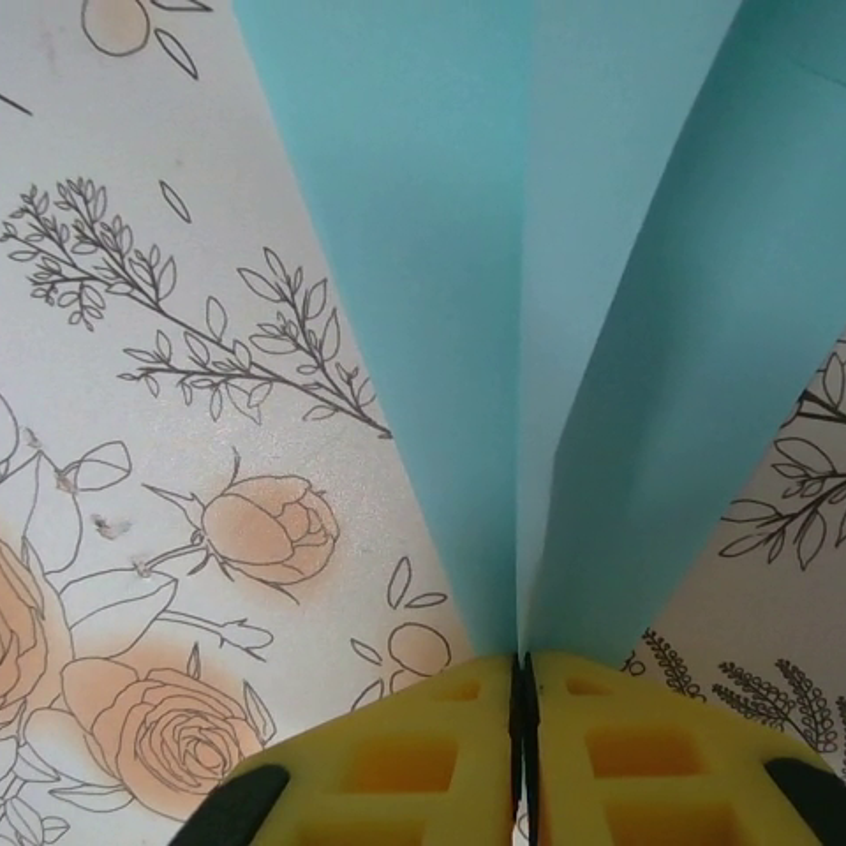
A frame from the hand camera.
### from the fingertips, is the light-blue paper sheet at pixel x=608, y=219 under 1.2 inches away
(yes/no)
No

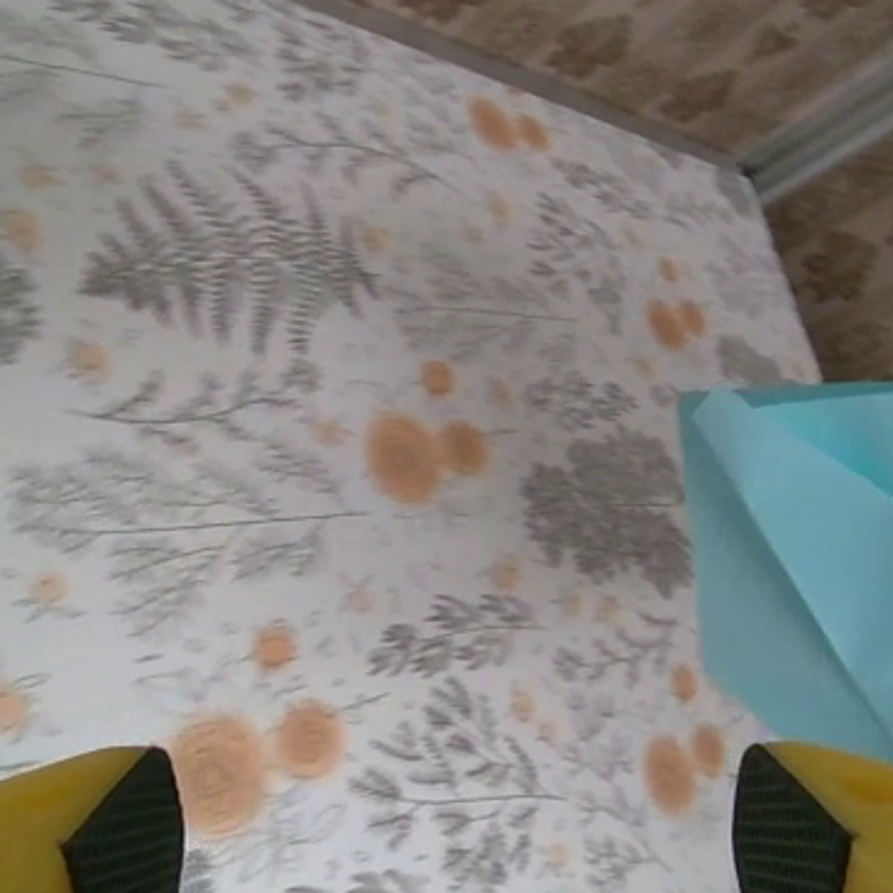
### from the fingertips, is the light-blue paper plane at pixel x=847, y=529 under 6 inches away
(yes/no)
No

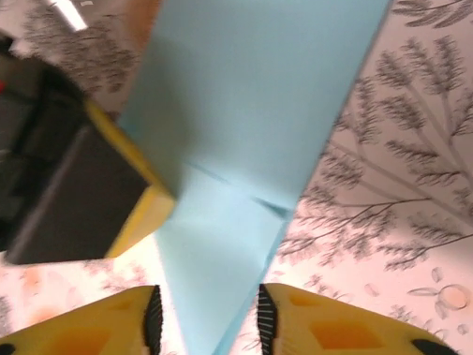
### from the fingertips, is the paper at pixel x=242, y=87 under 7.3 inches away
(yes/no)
Yes

